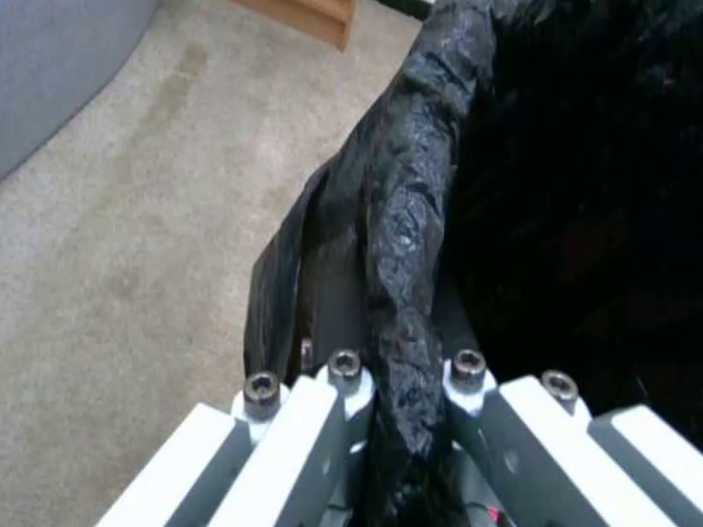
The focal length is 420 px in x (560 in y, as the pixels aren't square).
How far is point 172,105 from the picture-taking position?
0.725 meters

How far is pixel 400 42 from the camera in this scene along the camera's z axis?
1163 millimetres

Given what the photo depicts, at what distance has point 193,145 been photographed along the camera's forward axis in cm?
68.8

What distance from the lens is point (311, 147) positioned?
78.7 cm

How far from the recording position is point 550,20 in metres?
0.159

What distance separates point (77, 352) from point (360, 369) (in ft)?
1.563

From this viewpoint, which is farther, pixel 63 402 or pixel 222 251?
pixel 222 251

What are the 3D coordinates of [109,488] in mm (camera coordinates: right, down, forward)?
(-237, 166, 400)

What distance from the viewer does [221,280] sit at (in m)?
0.566

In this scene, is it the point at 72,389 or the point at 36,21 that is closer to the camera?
the point at 72,389

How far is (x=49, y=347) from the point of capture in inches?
17.71

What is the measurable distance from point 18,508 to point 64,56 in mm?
456

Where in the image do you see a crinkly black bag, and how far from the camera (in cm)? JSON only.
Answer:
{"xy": [597, 217], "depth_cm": 21.0}

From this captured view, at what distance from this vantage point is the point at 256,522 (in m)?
0.062

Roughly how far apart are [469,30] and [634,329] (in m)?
0.161

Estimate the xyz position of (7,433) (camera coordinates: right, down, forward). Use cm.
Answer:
(-33.6, 12.5, 39.5)

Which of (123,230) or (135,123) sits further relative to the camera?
(135,123)

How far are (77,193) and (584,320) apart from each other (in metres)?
0.616
